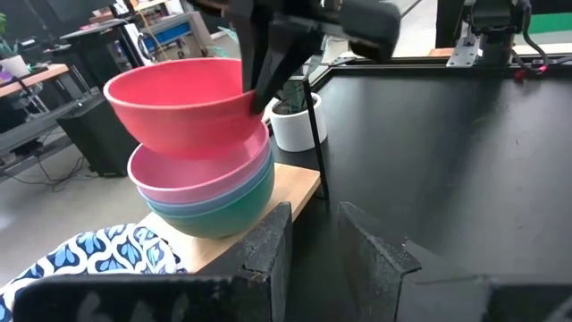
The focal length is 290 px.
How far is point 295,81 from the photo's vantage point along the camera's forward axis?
0.446 meters

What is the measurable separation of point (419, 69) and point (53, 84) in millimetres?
2936

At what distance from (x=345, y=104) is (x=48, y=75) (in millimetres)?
2545

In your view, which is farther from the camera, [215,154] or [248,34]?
[215,154]

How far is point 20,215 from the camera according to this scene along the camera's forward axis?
2187mm

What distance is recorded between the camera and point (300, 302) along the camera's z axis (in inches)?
11.76

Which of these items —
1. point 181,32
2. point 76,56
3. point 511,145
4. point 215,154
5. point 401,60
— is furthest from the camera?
point 181,32

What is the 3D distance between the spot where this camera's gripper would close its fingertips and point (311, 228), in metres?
0.274

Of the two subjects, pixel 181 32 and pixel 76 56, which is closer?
pixel 76 56

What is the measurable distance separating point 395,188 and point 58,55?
3.307 m

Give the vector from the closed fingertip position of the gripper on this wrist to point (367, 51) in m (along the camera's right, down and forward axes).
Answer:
(0.046, -0.098, 0.093)

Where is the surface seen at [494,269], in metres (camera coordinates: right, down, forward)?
(0.201, 0.103, 0.280)

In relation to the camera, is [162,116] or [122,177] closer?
[162,116]

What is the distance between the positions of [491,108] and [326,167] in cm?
31.0

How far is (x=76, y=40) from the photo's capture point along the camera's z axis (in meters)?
2.667

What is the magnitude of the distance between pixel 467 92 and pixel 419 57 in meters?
0.212

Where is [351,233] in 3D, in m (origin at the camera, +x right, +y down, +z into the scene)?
(0.019, 0.021, 0.087)

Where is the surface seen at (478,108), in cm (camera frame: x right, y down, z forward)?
(33.6, -9.9, 50.8)

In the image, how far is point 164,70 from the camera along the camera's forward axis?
0.299 m

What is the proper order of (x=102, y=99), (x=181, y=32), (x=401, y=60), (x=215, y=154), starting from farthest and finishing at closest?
(x=181, y=32) > (x=102, y=99) > (x=401, y=60) > (x=215, y=154)

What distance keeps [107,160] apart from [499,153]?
8.178 ft

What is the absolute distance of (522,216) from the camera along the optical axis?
32.0 cm

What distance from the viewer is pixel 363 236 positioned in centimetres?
7.8

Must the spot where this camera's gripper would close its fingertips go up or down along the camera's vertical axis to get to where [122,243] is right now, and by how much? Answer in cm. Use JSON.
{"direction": "down", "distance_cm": 5.3}

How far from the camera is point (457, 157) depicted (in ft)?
1.378

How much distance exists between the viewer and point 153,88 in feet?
0.959

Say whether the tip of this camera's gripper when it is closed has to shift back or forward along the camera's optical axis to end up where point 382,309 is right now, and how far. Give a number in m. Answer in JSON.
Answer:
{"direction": "back", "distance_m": 0.042}
